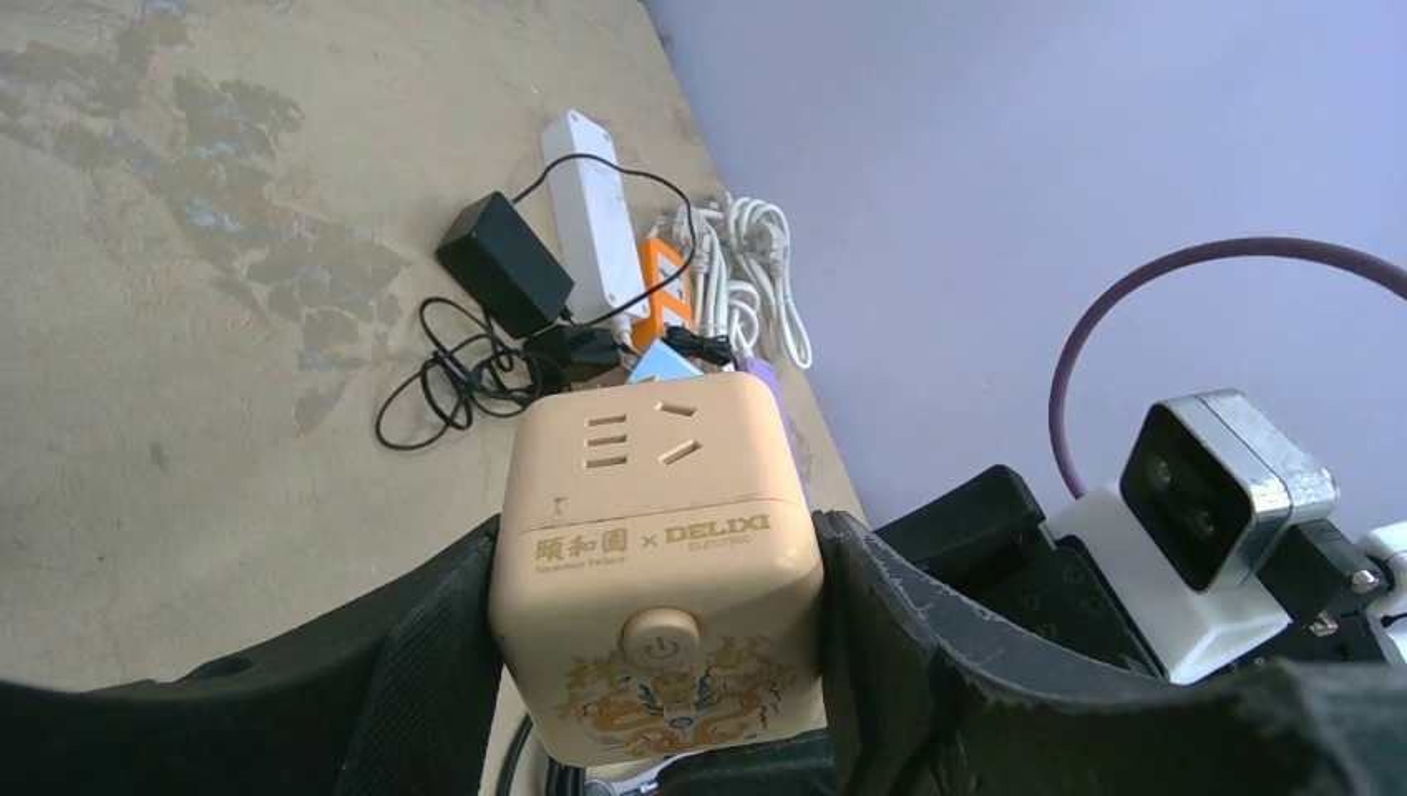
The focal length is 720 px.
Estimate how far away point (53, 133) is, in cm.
25.9
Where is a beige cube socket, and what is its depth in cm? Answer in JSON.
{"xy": [656, 498], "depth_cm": 11.1}
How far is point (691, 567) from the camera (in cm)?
10.1
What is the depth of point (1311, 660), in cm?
21.2
